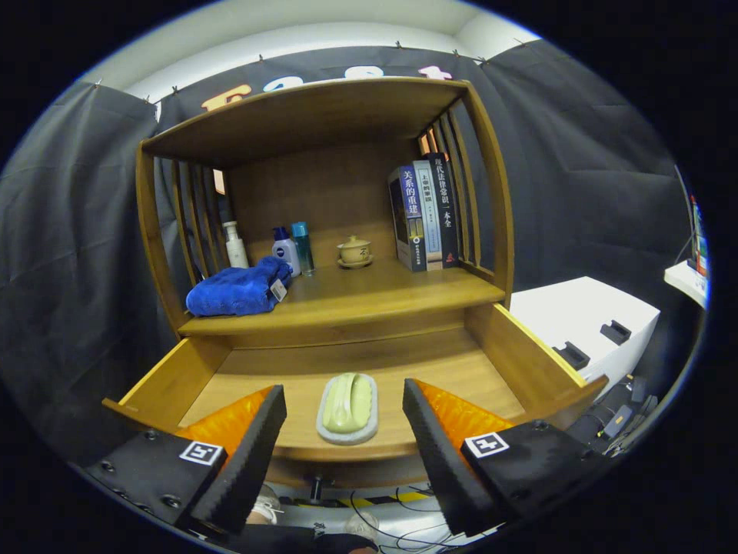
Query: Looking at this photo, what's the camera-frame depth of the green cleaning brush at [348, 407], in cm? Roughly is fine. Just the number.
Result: 28
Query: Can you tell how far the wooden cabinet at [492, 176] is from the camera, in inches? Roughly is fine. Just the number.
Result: 12
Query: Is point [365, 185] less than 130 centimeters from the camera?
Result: yes
